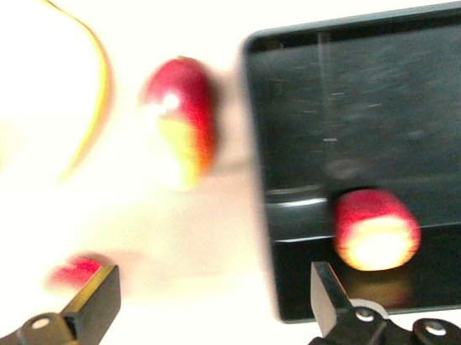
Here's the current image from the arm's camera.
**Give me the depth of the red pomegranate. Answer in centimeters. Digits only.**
34.7

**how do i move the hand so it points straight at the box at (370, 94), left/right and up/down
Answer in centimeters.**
right by 13.4, up by 10.0

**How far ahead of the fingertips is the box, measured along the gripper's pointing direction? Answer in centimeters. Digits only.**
14.8

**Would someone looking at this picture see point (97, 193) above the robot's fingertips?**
yes

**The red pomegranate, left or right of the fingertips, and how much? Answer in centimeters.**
left by 16.3

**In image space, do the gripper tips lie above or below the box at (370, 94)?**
below

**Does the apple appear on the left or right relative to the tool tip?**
right

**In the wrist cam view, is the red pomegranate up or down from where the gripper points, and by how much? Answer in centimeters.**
down by 8.8

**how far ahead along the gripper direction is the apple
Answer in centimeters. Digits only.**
12.2

